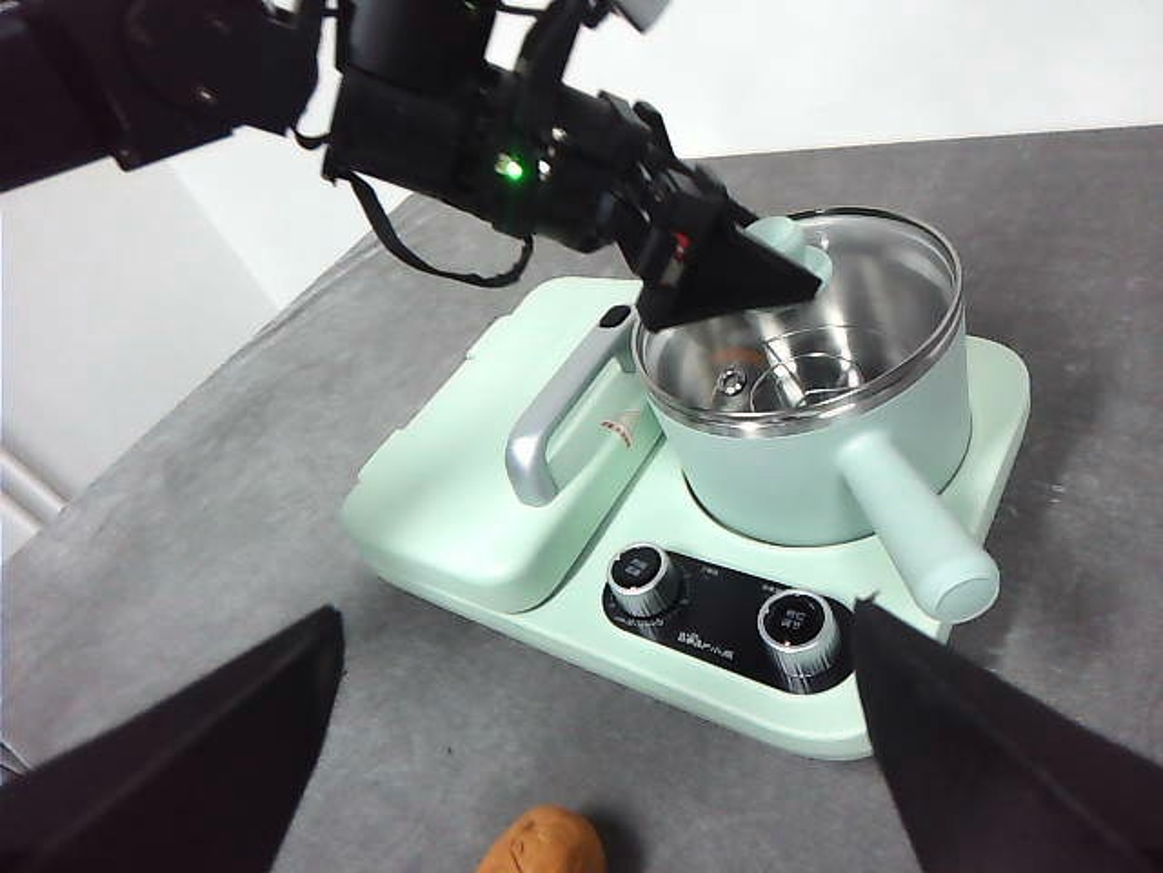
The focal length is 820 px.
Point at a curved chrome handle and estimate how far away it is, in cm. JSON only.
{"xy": [527, 464], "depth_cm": 43.4}
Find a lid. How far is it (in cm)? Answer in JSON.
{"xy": [745, 377], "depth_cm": 41.8}
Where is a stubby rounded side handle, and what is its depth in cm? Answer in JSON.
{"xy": [951, 577], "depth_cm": 29.5}
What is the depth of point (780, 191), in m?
0.762
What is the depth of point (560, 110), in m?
0.322
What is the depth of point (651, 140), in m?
0.342
